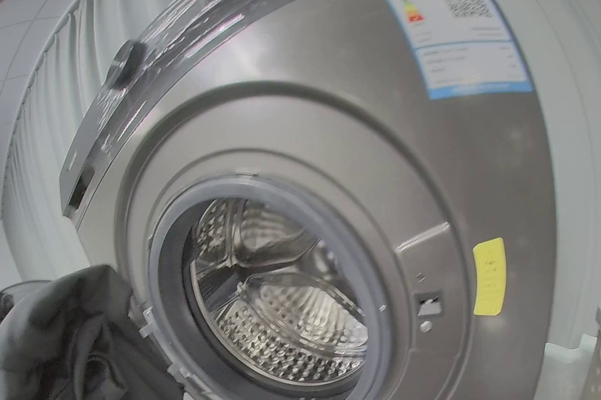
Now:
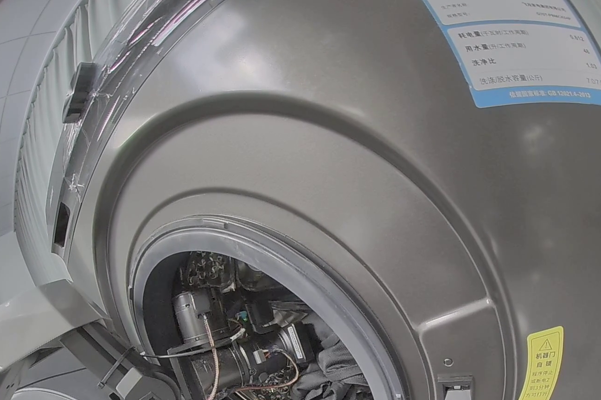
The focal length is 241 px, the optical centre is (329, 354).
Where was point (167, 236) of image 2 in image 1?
[198, 186]
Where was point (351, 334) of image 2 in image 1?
[347, 254]
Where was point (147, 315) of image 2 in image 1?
[160, 265]
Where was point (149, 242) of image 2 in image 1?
[179, 192]
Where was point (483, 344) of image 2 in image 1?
[445, 259]
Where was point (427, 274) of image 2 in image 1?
[400, 206]
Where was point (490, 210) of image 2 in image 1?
[440, 160]
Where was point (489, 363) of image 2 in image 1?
[451, 275]
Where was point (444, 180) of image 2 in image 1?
[410, 142]
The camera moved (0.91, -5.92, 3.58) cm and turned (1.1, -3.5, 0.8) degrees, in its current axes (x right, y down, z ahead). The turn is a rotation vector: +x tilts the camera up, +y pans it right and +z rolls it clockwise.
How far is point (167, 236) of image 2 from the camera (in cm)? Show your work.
In image 1: (198, 186)
Lens distortion: too large to triangulate
Depth by eye ≈ 14.7 cm
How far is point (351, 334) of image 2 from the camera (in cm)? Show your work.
In image 1: (347, 254)
Lens distortion: small
With the camera's turn undone = (347, 254) rotated by (-1.1, 3.5, -0.8) degrees = (360, 258)
Disparity in y = 258 - 334 = -76 px
Pixels from centre = 258 - 354 = -96 px
Depth = (focal length * move down - pixels from centre * move ahead) / disparity = (241 * (-5.92) - (-96) * 3.58) / (-76) = (-1426.72 - (-343.68)) / (-76) = -1083.04 / (-76) = 14.3 cm
